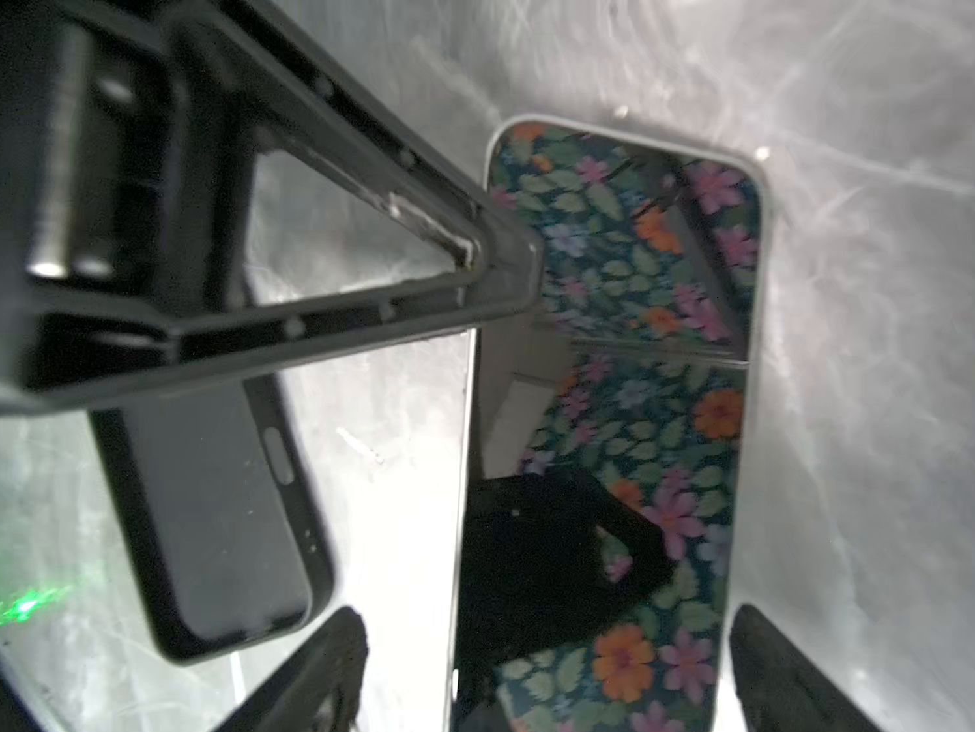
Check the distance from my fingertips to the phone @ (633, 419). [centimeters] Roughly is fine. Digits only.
6

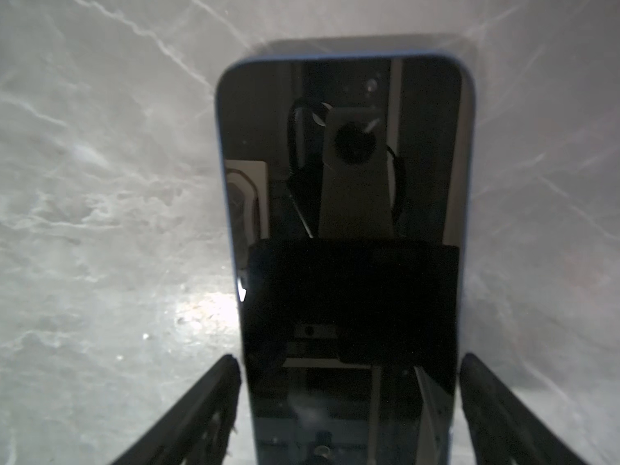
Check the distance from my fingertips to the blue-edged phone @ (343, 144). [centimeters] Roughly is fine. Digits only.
7

